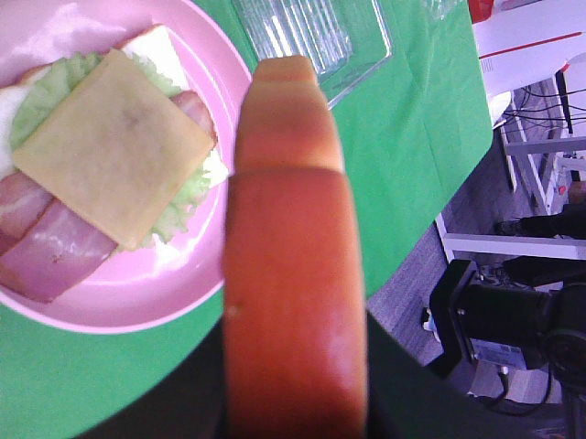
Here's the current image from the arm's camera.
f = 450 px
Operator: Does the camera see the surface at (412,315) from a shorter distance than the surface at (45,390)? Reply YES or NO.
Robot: NO
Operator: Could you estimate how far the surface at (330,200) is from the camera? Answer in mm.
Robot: 66 millimeters
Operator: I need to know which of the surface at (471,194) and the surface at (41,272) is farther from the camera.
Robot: The surface at (471,194)
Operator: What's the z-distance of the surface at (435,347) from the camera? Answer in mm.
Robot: 2038 millimeters
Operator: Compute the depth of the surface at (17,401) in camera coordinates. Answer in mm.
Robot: 243 millimeters
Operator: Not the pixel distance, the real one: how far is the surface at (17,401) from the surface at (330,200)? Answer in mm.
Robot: 256 millimeters
